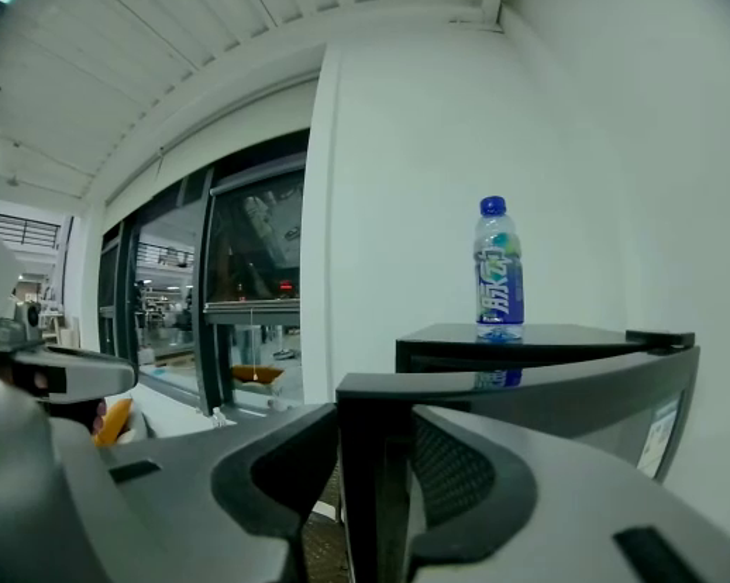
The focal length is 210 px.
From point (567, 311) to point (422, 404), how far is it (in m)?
0.700

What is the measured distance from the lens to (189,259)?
4.495 ft

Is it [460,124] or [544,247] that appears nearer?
[544,247]

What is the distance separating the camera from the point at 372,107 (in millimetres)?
716

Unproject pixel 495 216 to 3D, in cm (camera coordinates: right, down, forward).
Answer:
(19.2, -11.5, 27.6)

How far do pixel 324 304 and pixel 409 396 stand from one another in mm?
606

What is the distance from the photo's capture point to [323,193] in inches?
28.25

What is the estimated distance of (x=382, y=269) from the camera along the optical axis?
65.4cm

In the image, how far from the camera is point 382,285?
2.133ft

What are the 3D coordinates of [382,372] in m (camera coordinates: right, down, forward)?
(0.053, 0.251, 0.628)

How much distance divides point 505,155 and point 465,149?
138mm

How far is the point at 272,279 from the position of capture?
1.117 metres

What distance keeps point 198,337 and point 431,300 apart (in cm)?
139.7

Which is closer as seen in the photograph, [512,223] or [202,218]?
[512,223]

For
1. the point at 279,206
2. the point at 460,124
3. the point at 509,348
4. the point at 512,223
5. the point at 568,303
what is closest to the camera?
the point at 509,348

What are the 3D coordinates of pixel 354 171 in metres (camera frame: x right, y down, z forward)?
(-0.041, -0.432, 0.710)

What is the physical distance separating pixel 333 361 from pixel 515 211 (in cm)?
75.7

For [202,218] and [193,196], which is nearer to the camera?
[202,218]

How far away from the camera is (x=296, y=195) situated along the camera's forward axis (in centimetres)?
110.3

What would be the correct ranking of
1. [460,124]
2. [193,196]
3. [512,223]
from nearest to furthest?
1. [512,223]
2. [460,124]
3. [193,196]

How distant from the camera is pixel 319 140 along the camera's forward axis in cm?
74.6

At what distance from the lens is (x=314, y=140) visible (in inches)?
29.59

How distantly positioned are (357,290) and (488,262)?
0.451 meters
